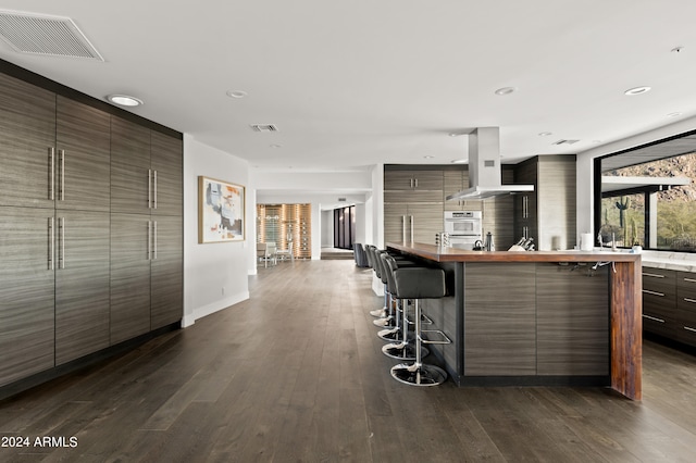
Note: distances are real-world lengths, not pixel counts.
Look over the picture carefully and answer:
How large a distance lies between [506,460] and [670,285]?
3305 millimetres

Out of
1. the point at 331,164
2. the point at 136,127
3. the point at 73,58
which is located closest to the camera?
the point at 73,58

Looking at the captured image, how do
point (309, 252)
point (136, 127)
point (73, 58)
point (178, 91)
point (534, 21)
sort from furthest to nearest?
point (309, 252)
point (136, 127)
point (178, 91)
point (73, 58)
point (534, 21)

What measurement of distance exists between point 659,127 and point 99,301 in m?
6.58

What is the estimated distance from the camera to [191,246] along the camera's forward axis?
5066 millimetres

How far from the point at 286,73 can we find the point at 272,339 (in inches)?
109

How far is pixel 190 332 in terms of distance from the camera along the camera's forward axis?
4.60 metres

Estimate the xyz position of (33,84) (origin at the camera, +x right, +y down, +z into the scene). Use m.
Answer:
(-2.51, -1.18, 2.97)

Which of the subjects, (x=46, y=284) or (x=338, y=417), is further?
(x=46, y=284)

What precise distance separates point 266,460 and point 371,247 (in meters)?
3.18

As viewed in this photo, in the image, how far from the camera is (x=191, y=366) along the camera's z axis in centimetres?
339

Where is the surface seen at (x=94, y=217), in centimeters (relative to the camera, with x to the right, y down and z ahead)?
(-239, -13, 351)

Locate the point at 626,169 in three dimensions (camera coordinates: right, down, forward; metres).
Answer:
(4.05, -0.91, 5.40)

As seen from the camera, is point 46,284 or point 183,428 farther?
point 46,284

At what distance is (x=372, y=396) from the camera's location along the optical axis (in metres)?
2.79

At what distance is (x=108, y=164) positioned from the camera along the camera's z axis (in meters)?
3.71

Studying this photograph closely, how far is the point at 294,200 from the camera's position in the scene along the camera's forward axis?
44.7 ft

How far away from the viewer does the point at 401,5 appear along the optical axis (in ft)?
6.80

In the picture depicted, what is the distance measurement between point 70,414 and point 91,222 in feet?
5.64

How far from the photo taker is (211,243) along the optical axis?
5.52m

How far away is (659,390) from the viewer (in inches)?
114

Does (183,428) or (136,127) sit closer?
(183,428)

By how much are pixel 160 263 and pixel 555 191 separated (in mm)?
6163
